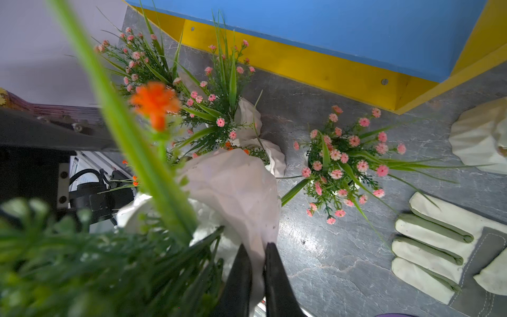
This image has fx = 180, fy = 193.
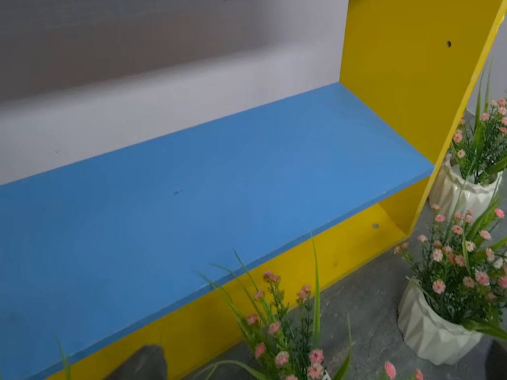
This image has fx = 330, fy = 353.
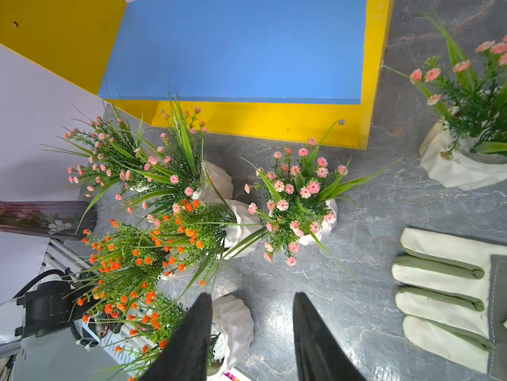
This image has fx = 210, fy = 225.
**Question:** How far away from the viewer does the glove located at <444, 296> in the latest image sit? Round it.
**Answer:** 0.26 m.

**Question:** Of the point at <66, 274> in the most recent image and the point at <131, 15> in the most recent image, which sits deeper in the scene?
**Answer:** The point at <66, 274> in the most recent image.

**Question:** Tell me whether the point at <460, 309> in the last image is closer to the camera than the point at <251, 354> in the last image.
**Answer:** Yes.

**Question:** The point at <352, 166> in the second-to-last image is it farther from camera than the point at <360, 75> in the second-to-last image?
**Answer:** No.

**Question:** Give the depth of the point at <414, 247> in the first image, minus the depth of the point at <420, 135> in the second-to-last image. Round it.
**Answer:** -0.09 m.

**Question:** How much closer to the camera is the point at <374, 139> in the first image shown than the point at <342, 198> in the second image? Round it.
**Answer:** 0.15 m.

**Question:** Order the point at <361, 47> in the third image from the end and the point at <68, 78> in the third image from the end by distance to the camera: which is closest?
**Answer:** The point at <361, 47> in the third image from the end.

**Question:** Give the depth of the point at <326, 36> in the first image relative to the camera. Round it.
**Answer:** 0.19 m.

